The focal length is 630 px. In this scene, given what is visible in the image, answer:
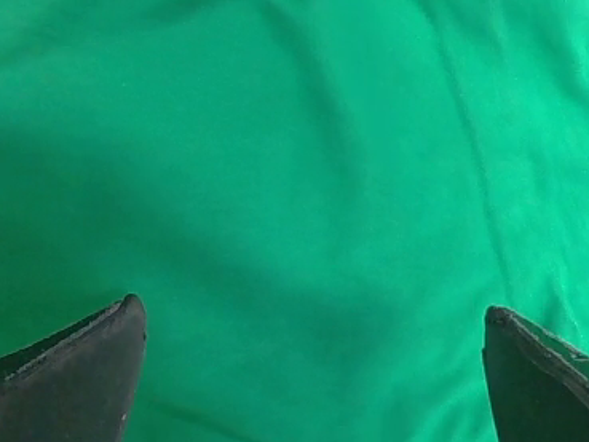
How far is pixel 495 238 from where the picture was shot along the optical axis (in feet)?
0.722

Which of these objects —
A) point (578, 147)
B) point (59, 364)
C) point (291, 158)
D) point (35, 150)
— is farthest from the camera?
point (578, 147)

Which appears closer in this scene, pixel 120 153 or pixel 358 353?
pixel 120 153

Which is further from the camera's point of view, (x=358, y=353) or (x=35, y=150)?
(x=358, y=353)

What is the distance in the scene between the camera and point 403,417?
21.2 centimetres

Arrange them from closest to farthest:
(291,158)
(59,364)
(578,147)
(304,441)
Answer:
(59,364) → (291,158) → (304,441) → (578,147)

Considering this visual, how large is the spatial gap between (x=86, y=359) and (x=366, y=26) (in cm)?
12.0

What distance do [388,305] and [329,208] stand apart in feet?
0.132

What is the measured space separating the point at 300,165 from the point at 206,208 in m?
0.030

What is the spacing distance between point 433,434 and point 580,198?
0.355ft

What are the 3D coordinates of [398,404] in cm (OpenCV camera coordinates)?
(3.6, 6.3, 21.0)

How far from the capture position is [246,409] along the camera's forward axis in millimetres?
186

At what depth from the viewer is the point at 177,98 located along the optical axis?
16.0 cm

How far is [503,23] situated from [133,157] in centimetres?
12.9

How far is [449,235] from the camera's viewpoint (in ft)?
0.686

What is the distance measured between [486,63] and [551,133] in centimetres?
4.2

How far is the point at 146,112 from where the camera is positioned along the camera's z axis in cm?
15.7

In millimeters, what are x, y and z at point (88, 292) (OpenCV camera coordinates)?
(-51, 18, 160)

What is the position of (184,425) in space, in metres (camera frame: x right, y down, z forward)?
(-0.031, 0.059, 0.179)

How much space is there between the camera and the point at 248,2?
0.166 m

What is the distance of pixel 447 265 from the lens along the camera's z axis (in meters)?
0.210

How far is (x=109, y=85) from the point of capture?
0.501ft

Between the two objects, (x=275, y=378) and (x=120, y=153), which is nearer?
(x=120, y=153)
